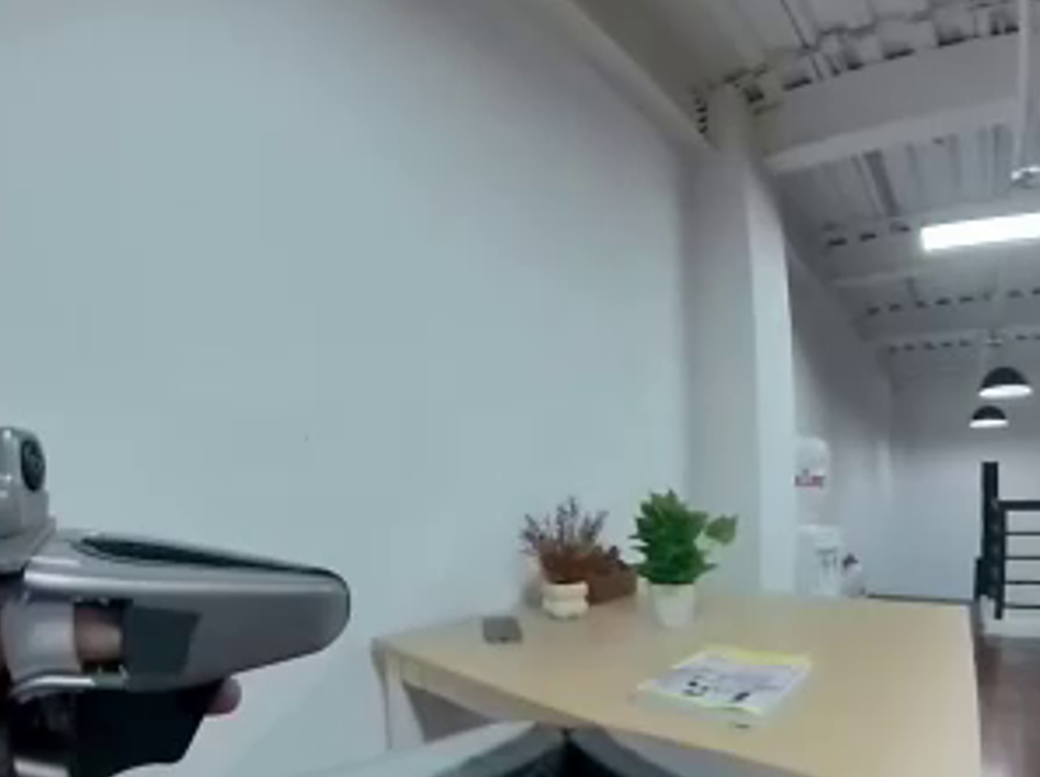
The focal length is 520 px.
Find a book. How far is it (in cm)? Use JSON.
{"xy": [726, 691], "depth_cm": 69.7}
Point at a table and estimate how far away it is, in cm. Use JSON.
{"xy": [884, 722], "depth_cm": 57.1}
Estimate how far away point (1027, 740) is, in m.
1.63
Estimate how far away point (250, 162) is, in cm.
81.8
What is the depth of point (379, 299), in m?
1.05
